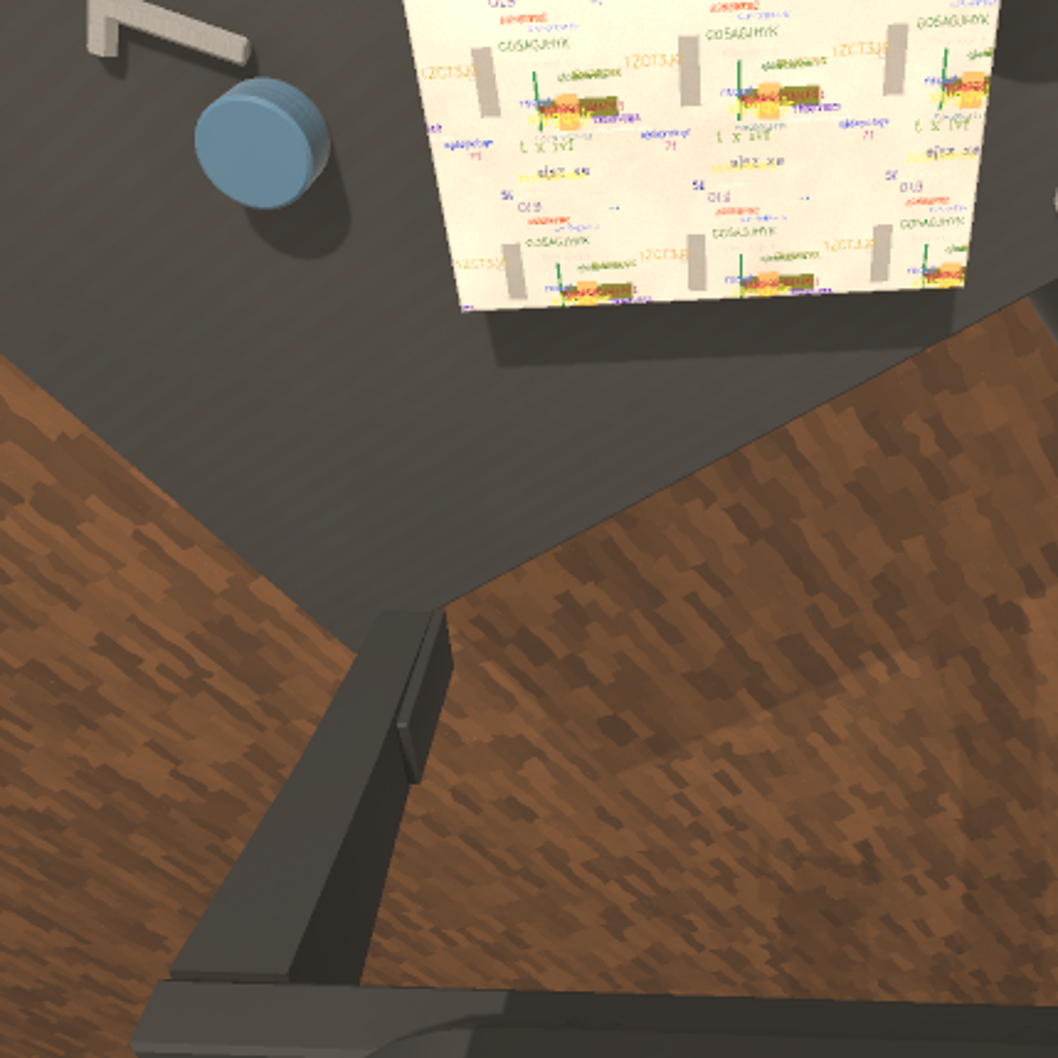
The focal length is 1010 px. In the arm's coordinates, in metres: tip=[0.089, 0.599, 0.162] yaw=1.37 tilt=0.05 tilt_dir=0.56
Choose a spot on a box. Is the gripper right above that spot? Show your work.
Box: pixel (709, 102)
Where the gripper would land: (708, 135)
Error right in the image ≈ 0.000 m
Error up in the image ≈ 0.010 m
Image right, in the arm's axes = (cos(yaw), sin(yaw)) = (cos(1.37), sin(1.37)) = (0.199, 0.980)
Image up, in the arm's axes = (-sin(yaw), cos(yaw)) = (-0.980, 0.199)
Move = error right · image right + error up · image up = 0.000 · (0.199, 0.980) + 0.010 · (-0.980, 0.199) = (-0.010, 0.002) m
Target = tip + move = (0.089, 0.599) + (-0.010, 0.002) = (0.079, 0.601) m
Length of the move = √((-0.010)² + 0.002²) = 0.010 m
Lined up (within 0.02 m)? 0.010 < 0.02, so yes
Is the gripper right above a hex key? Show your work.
Hex key: pixel (154, 23)
Where the gripper would land: (708, 135)
Error right in the image ≈ -0.174 m
Error up in the image ≈ 0.027 m
Image right, in the arm's axes = (cos(yaw), sin(yaw)) = (cos(1.37), sin(1.37)) = (0.199, 0.980)
Image up, in the arm's axes = (-sin(yaw), cos(yaw)) = (-0.980, 0.199)
Move = error right · image right + error up · image up = -0.174 · (0.199, 0.980) + 0.027 · (-0.980, 0.199) = (-0.061, -0.165) m
Target = tip + move = (0.089, 0.599) + (-0.061, -0.165) = (0.028, 0.434) m
Length of the move = √((-0.061)² + (-0.165)²) = 0.176 m
Lined up (within 0.02 m)? 0.176 ≥ 0.02, so no
